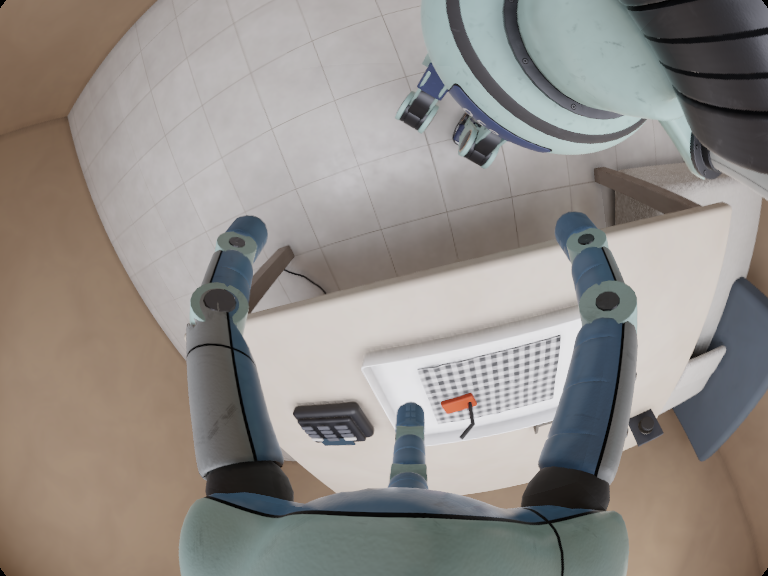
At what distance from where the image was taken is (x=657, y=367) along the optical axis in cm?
63.8

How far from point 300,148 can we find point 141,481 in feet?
7.656

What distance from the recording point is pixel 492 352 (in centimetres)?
62.7

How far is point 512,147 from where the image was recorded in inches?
39.63

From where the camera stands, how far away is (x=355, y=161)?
3.626 ft

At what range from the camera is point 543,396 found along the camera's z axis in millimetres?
701

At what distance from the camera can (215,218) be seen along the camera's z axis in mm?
1279

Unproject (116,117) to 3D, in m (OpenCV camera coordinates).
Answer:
(-1.605, -1.023, 0.951)

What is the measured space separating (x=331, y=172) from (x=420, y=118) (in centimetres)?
58.9

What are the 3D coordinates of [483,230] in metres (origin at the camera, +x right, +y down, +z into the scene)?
(0.445, -0.257, 1.211)

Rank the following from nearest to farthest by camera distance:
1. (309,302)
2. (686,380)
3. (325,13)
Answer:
(309,302), (325,13), (686,380)

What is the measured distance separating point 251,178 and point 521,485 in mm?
2815

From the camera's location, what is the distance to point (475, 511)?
0.025m

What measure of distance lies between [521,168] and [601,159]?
1.423 feet

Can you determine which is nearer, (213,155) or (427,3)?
(427,3)

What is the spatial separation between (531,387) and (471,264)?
0.420 meters

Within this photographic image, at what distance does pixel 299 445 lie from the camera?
3.178ft

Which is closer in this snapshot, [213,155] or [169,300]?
[213,155]

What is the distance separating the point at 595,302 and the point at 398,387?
0.699m

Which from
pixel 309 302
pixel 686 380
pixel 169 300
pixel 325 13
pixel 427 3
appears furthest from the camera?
pixel 169 300

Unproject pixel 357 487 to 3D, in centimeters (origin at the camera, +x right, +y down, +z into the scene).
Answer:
(-13.1, 98.3, 117.1)

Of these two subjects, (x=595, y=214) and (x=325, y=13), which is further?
(x=595, y=214)

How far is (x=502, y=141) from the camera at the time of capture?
589 mm
